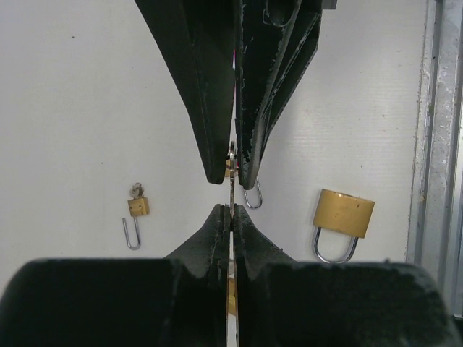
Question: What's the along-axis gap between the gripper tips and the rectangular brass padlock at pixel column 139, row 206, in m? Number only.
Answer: 0.154

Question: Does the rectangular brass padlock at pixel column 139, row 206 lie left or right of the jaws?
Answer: left

